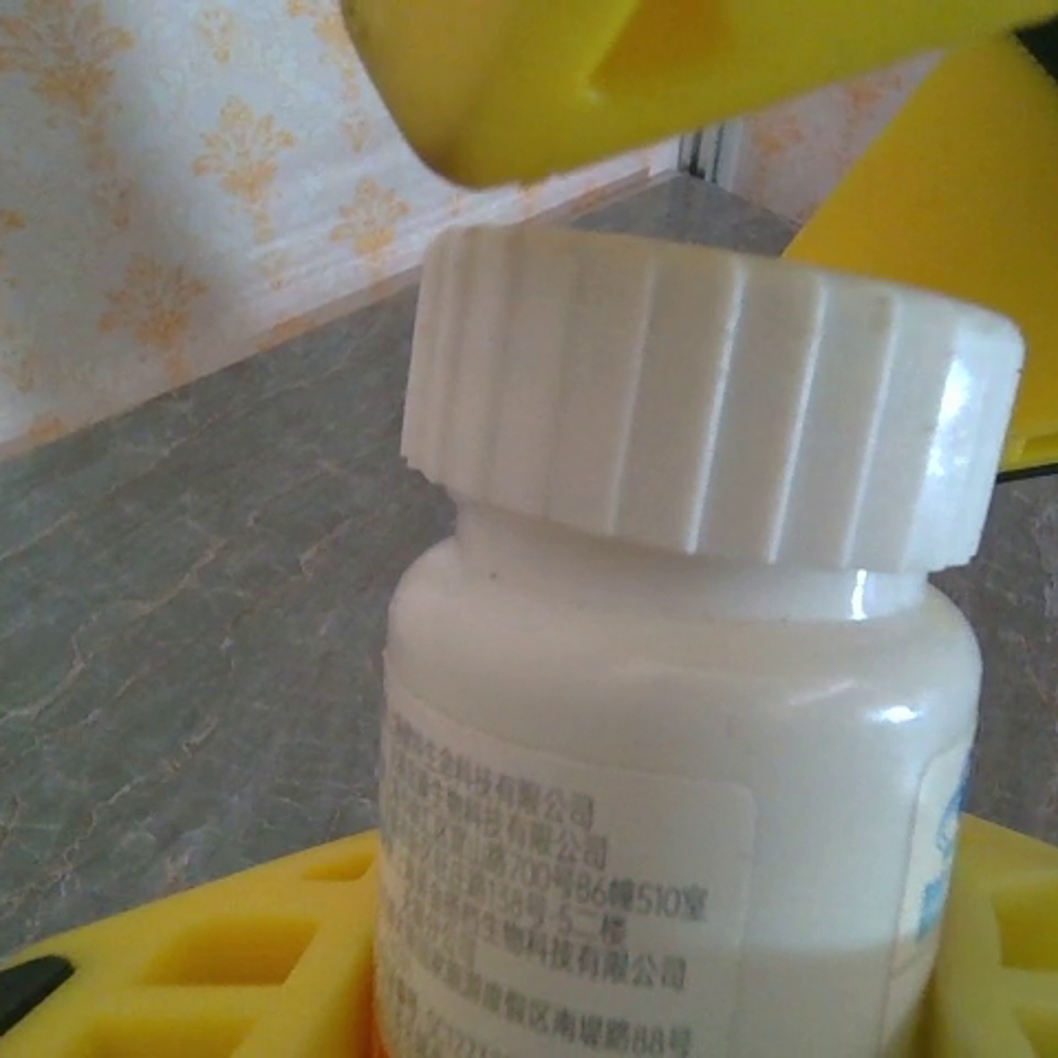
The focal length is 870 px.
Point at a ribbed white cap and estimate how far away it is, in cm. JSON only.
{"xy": [710, 386], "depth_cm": 5.2}
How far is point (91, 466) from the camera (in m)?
0.421
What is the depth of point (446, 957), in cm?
6.1
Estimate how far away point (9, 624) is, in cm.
35.3
